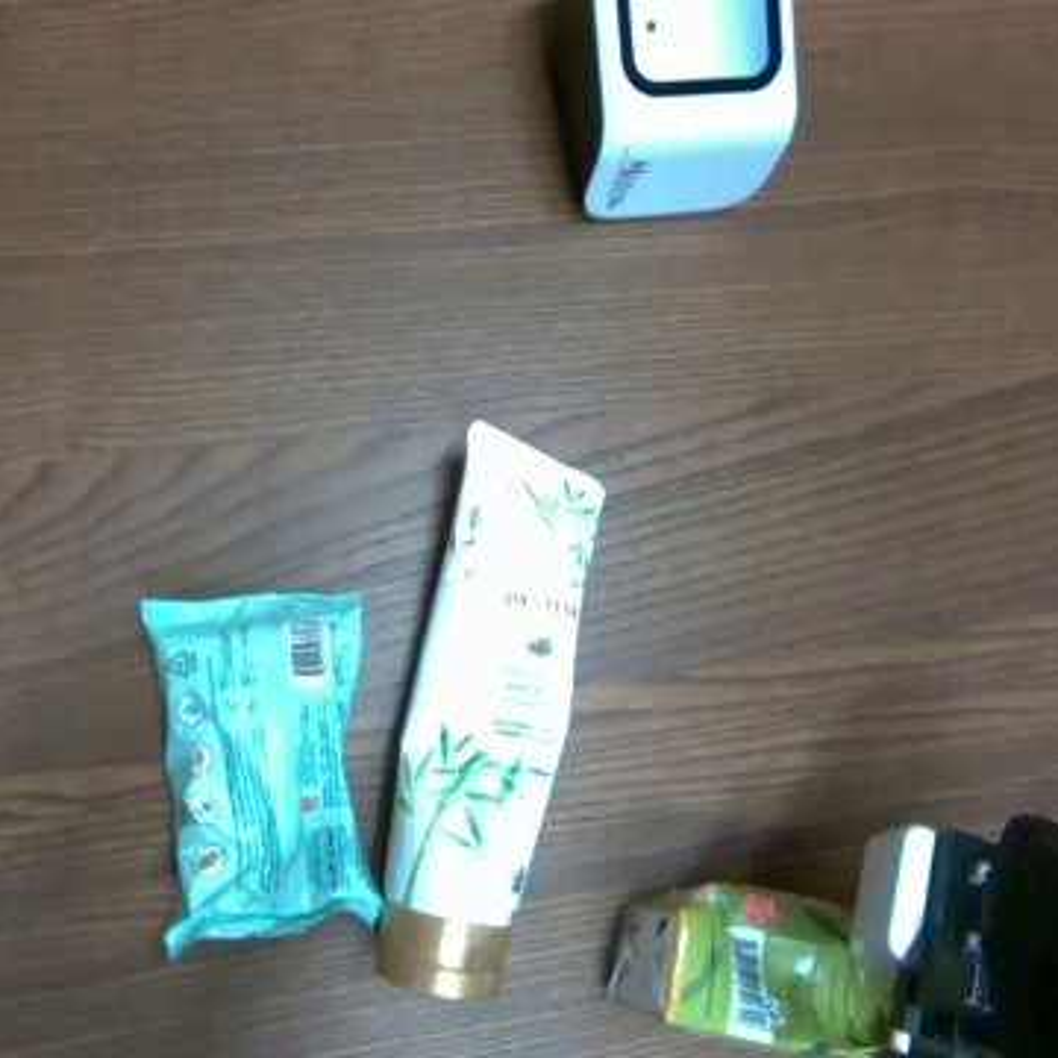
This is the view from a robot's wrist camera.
[INFO] width of the tube in scene: 6.0 centimeters
[INFO] true length of the tube: 20.3 centimeters
[INFO] the tube depth: 36.1 centimeters
[INFO] camera range to the packet near x=260, y=656: 36.7 centimeters
